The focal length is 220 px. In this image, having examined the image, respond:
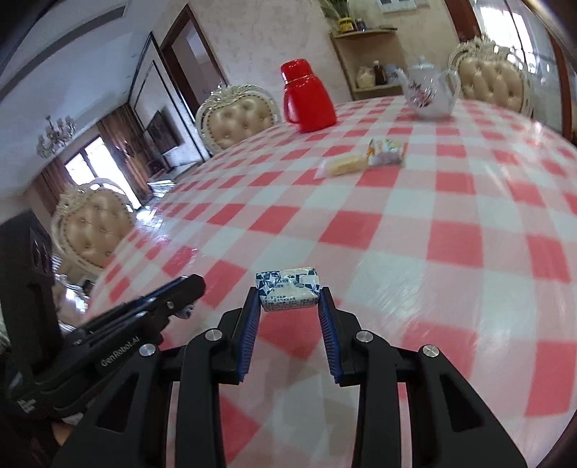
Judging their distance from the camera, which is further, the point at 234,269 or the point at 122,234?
the point at 122,234

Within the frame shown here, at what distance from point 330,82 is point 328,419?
143.4cm

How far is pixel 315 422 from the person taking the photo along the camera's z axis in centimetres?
10.2

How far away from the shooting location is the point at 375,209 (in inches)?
9.38

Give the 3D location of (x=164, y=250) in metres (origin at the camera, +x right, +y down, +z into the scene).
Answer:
(-0.227, 0.020, 0.357)

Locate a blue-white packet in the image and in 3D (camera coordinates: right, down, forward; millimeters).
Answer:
(289, 288), at (0, 27, 121)

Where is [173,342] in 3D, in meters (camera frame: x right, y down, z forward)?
(-0.120, 0.107, 0.189)

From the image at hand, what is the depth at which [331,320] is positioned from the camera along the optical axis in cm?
9.3

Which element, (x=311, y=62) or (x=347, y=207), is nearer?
(x=347, y=207)

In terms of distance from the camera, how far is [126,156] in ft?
12.535

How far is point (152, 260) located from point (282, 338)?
1.012 ft

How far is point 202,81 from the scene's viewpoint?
7.311 feet

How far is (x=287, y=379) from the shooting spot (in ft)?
0.434

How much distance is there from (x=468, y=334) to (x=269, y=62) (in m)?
1.667

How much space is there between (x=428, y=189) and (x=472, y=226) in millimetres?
83

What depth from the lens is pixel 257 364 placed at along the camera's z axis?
0.149m

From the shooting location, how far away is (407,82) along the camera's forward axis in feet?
1.309
